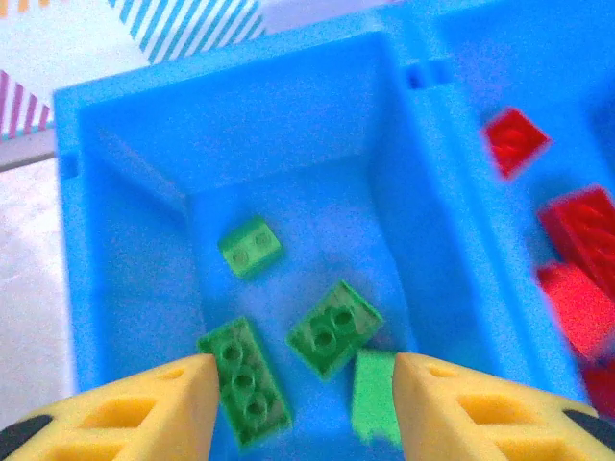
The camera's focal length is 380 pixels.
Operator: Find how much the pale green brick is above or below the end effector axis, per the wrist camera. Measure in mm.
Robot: down: 90 mm
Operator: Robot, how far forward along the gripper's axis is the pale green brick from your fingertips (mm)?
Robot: 68 mm
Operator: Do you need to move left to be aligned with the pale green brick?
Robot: no
